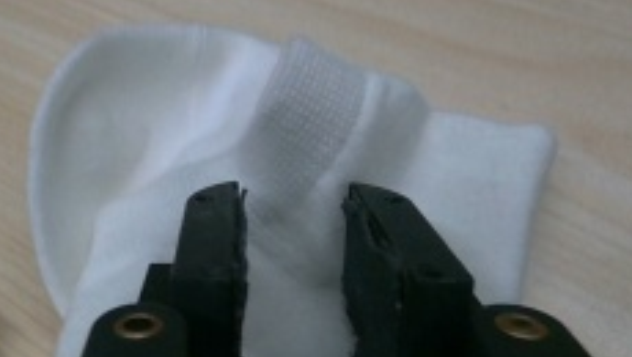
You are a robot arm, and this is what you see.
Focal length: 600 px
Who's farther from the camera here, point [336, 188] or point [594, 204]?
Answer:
point [594, 204]
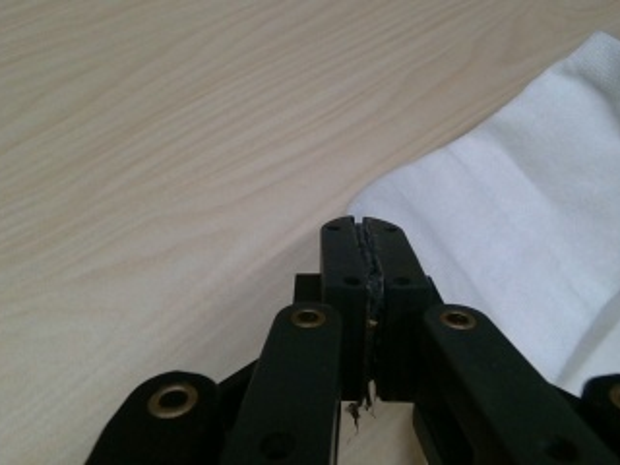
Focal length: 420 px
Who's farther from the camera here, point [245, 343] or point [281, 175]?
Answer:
point [281, 175]
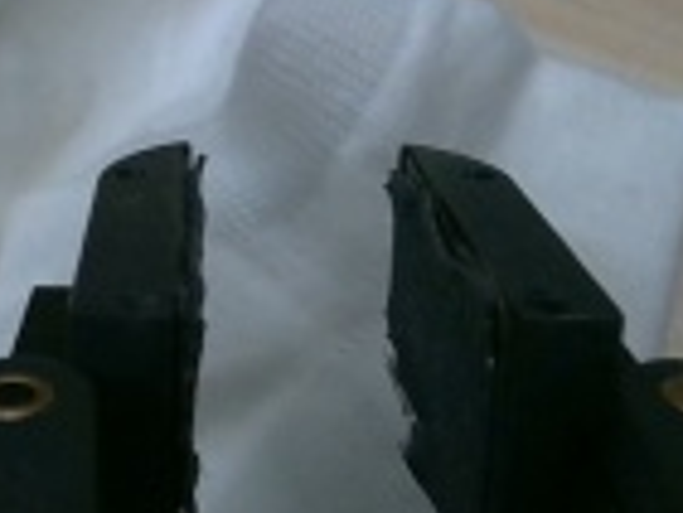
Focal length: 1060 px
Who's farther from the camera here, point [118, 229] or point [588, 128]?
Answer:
point [588, 128]
